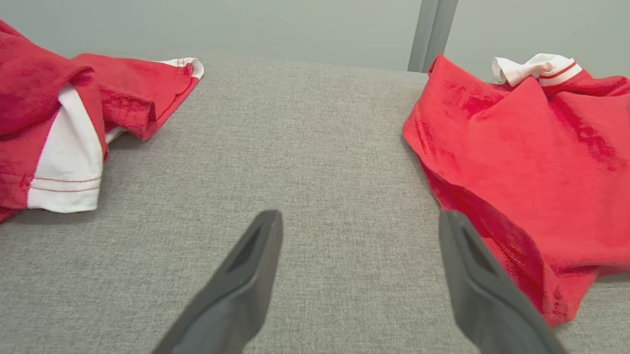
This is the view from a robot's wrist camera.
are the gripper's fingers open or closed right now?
open
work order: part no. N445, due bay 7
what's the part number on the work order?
N445
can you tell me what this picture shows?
two crumpled red fabric items with white trim lie on a grey textured surface, with two grey gripper fingers reaching in from the bottom.
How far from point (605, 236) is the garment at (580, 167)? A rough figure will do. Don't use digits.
Three inches
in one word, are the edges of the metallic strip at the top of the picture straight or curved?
straight
